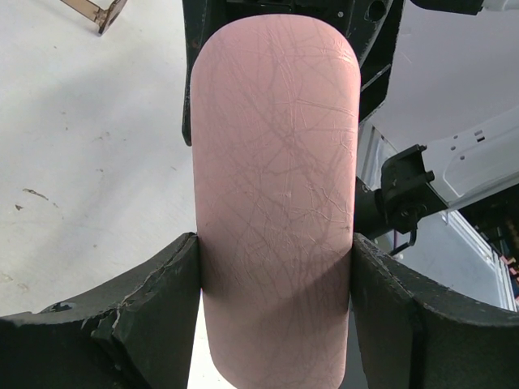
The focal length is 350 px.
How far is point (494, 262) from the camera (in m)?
0.94
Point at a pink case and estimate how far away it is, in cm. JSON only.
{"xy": [274, 92], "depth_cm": 11.4}
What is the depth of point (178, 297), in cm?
10.7
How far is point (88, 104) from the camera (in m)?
0.34
